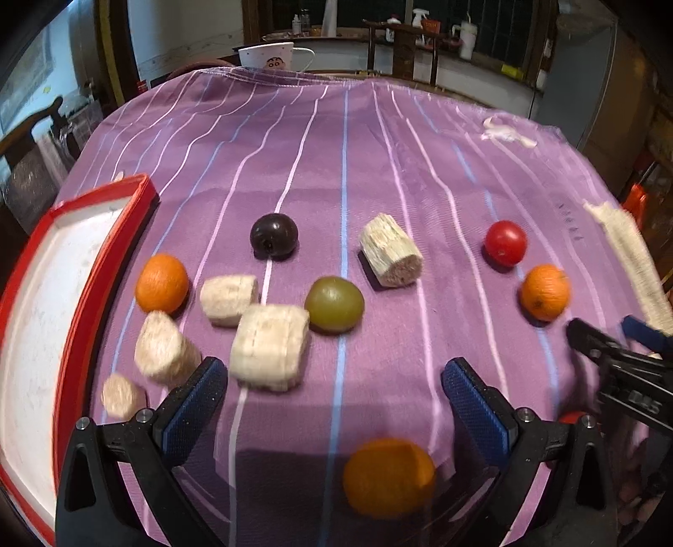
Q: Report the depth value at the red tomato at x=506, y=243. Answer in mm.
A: ~134 millimetres
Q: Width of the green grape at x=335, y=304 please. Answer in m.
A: ~0.027 metres
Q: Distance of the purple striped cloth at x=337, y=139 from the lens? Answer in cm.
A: ~23.5 centimetres
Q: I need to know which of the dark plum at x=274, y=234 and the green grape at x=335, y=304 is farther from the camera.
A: the dark plum
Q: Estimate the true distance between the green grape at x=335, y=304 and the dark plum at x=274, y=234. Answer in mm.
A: ~54 millimetres
